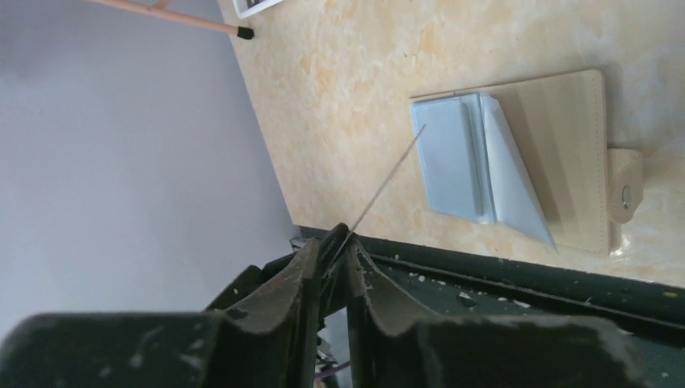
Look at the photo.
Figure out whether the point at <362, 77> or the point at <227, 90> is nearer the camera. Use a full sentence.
Of the point at <227, 90> and the point at <362, 77>, nearest the camera position is the point at <362, 77>.

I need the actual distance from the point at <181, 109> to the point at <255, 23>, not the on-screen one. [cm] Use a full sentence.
The direct distance between the point at <181, 109> and the point at <255, 23> works out to 28.2 cm.

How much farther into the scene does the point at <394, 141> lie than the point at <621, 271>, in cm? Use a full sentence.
Measured from the camera, the point at <394, 141> sits behind the point at <621, 271> by 15.0 cm.

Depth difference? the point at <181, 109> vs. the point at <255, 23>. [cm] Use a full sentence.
The extra depth of the point at <181, 109> over the point at <255, 23> is 17.1 cm.

